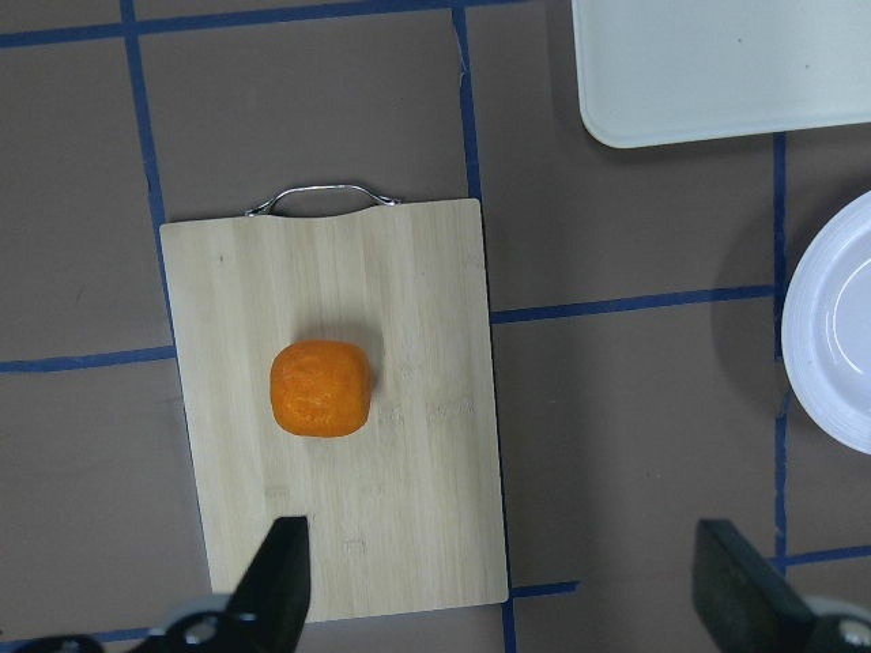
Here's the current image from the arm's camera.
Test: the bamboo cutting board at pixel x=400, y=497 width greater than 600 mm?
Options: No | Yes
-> No
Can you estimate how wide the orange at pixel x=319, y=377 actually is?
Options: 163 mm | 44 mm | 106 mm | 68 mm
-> 68 mm
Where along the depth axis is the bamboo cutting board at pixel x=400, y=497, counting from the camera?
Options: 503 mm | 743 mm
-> 503 mm
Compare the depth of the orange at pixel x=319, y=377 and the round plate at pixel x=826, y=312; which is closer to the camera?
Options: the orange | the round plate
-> the orange
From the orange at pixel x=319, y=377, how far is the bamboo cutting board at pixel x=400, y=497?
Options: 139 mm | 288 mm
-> 139 mm
